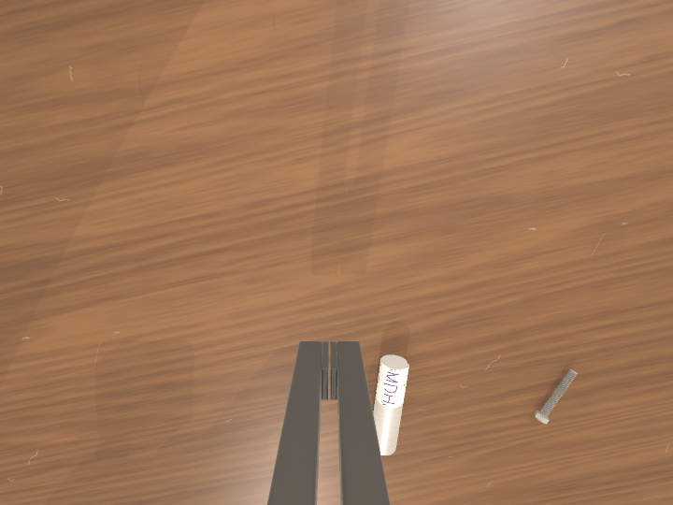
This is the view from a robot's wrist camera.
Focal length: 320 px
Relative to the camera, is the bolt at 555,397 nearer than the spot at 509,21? Nope.
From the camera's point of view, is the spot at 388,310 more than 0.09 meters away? Yep.
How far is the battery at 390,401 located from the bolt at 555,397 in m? 0.092 meters.
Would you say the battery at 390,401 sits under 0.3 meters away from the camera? Yep.
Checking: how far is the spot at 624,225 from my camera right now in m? 0.158 meters.
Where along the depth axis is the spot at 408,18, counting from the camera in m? 0.135 meters.
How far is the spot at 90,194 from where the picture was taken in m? 0.148 meters.
